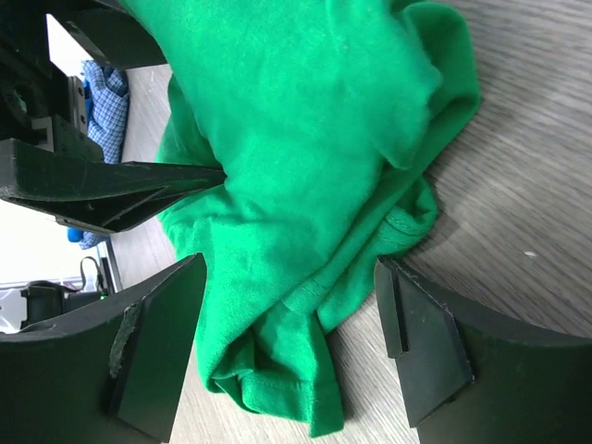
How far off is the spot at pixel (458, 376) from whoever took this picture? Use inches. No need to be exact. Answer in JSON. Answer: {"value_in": 3}
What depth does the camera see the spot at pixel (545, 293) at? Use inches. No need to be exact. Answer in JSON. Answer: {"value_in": 4}
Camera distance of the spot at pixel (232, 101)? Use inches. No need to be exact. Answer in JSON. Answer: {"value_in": 6}
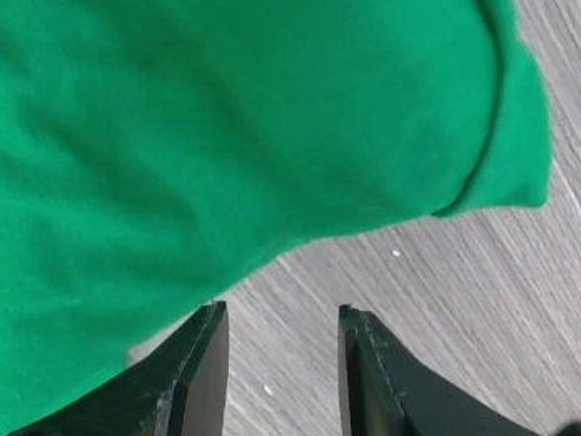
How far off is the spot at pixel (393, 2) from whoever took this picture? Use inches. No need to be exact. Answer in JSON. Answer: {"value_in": 6}
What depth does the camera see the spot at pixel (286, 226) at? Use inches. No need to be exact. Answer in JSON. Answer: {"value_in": 7}
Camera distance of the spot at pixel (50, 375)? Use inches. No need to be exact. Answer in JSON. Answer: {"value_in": 7}
